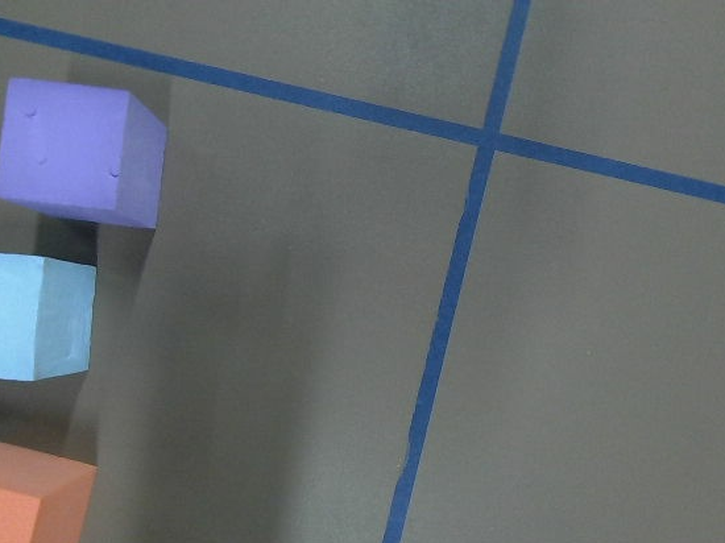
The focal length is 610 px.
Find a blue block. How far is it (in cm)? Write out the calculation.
Location: (9, 313)
Endpoints: (5, 379), (15, 254)
Span in pixels = √((15 − 5)² + (379 − 254)²) = 125 px
Physical span ≈ 6.0 cm
Depth = focal length × physical span / span in pixels = 610 × 6.0 / 125 = 29.3 cm
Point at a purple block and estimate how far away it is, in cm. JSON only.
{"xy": [81, 157], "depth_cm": 29.7}
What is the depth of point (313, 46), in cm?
35.6
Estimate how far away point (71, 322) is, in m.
0.331
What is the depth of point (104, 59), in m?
0.357
